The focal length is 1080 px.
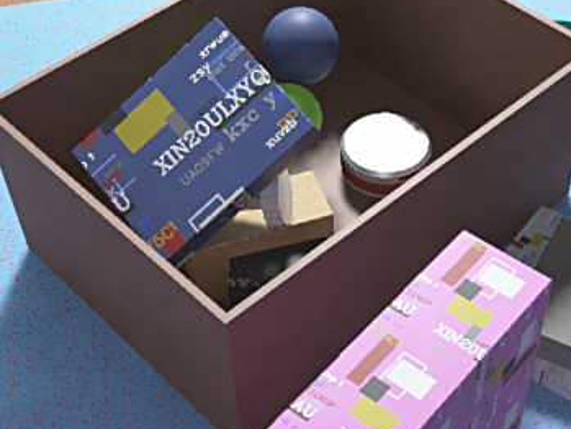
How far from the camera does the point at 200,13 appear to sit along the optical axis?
0.97 m

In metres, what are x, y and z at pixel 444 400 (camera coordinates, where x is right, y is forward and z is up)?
(0.078, 0.521, -0.091)

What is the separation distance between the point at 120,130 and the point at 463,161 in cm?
27.2

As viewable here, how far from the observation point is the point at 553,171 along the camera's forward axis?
0.94 meters

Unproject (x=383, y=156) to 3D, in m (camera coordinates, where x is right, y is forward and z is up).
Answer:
(0.090, 0.989, 0.053)

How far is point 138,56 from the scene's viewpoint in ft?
3.09

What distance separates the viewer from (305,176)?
0.93m

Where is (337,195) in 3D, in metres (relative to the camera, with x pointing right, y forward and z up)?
(0.049, 1.006, 0.017)

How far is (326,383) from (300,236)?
0.38 m

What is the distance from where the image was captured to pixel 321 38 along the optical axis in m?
0.94

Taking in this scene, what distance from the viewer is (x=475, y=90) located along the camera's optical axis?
1016 millimetres

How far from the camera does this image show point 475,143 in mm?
810

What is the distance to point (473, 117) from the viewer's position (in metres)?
1.04

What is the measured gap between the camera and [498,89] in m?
0.99
